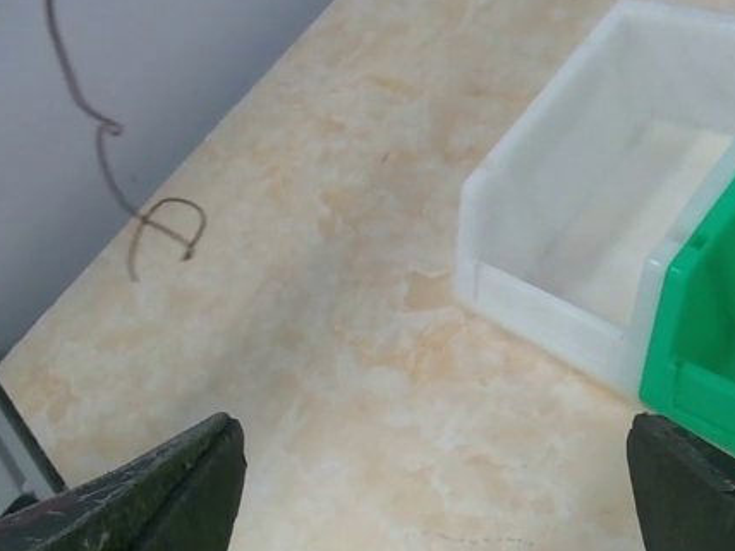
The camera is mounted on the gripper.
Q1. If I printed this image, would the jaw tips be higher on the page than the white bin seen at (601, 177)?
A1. No.

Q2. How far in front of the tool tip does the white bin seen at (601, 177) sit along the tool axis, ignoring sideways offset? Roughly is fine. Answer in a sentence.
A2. The axial distance from the jaws to the white bin seen at (601, 177) is 0.27 metres.

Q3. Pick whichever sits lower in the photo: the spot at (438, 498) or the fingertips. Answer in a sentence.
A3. In the photo, the spot at (438, 498) appears lower than the fingertips.

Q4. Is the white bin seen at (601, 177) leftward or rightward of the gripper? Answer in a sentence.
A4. Measured against the claw, the white bin seen at (601, 177) lies right.

